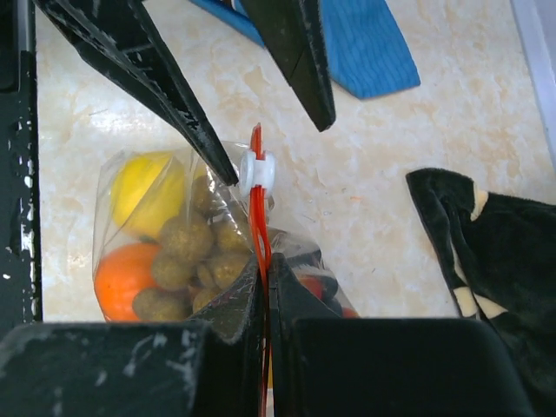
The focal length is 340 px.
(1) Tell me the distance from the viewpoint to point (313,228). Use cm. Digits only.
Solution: 40.9
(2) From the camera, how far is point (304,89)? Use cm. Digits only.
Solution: 12.6
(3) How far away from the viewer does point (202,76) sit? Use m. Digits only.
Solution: 0.410
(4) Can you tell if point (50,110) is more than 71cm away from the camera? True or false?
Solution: false
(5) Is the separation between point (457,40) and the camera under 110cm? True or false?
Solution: true
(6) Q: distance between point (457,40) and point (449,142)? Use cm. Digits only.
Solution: 17.6
